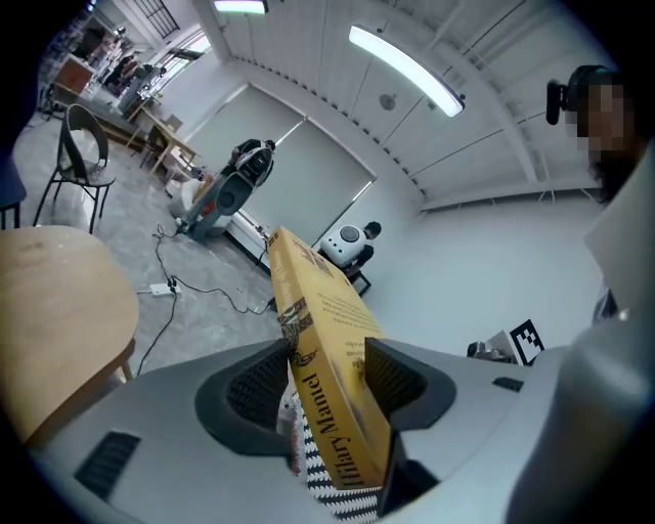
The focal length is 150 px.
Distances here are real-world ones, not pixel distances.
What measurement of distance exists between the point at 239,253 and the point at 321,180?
178.8 cm

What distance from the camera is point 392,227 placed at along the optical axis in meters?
2.559

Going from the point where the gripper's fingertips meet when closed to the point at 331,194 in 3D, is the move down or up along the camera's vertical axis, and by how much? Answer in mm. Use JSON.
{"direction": "up", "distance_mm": 1243}

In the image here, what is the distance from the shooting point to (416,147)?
1932 millimetres

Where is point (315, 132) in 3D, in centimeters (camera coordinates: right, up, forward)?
(-20.4, 242.6, 234.1)

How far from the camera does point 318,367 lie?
79 millimetres

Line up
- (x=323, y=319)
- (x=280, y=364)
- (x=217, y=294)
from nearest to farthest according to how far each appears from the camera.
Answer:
(x=280, y=364)
(x=323, y=319)
(x=217, y=294)

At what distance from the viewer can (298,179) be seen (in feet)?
7.949

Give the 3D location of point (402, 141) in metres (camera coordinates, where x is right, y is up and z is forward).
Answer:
(1.242, 2.011, 1.999)

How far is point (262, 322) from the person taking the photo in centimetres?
134.8

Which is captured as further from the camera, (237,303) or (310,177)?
(310,177)

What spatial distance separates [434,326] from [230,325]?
151.6cm

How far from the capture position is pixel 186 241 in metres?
1.156

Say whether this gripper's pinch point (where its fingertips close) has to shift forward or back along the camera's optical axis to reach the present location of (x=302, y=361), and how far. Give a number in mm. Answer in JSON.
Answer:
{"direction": "back", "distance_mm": 25}

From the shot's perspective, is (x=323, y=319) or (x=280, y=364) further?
(x=323, y=319)

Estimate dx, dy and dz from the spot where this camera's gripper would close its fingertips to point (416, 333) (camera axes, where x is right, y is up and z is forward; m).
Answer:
(0.671, -0.473, 0.919)

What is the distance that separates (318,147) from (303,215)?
1298 millimetres

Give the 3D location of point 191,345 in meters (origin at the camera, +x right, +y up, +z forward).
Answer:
(-0.776, -0.469, 0.662)

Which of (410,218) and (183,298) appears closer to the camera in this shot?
(183,298)

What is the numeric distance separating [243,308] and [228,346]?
0.452 metres

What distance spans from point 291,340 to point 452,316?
49.04 inches

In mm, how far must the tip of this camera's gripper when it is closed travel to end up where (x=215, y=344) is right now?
1107

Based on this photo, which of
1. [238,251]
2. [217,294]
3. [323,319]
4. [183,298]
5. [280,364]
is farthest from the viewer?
[238,251]

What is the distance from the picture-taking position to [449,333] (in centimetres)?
81.6

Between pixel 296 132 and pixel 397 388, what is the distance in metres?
3.377

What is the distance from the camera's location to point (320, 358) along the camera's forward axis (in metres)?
0.081

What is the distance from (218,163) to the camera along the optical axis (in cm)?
204.1
